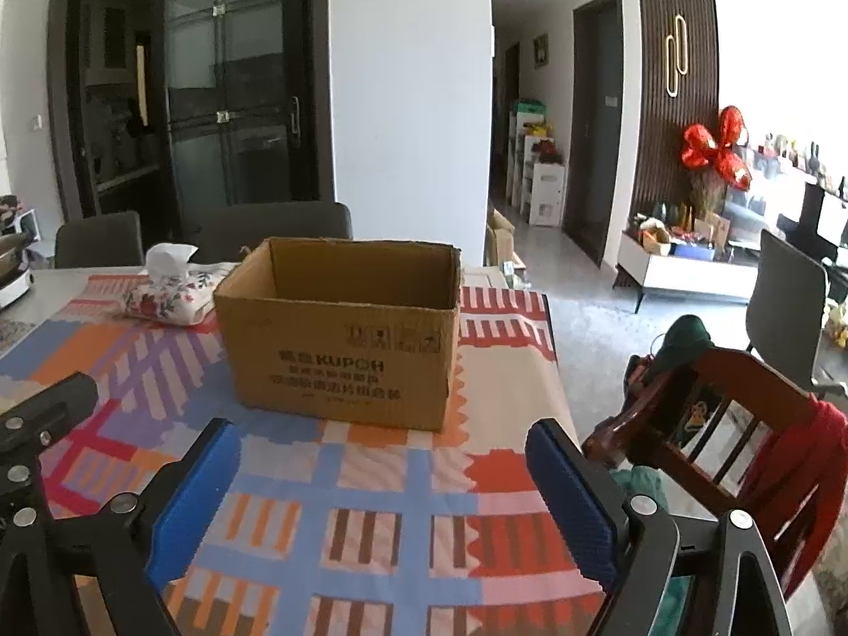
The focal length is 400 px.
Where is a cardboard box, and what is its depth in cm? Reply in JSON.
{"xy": [329, 328], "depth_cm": 34.6}
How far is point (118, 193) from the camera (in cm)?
204.4
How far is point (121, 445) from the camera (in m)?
0.361
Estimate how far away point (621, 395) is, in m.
1.460
